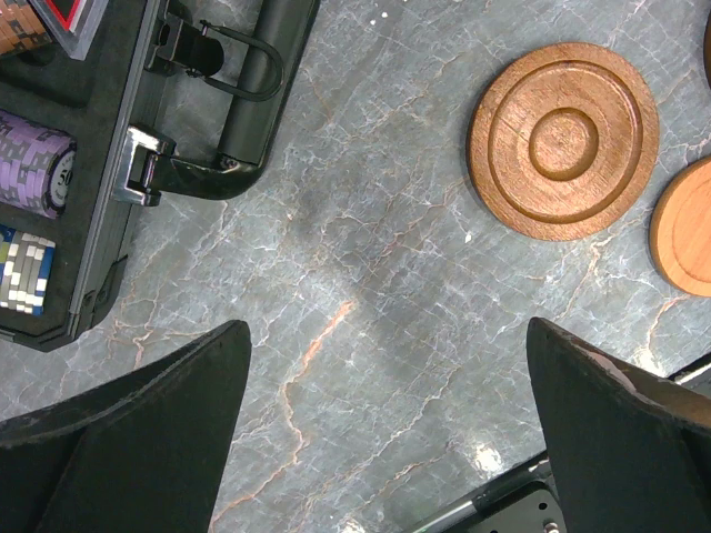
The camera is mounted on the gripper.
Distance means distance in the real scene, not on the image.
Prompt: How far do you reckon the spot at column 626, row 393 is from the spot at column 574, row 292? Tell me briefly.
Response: It comes to 231 mm.

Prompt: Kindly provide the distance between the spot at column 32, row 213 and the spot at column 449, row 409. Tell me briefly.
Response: I'd say 259 mm.

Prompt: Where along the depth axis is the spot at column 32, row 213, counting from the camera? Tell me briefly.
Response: It's 234 mm away.

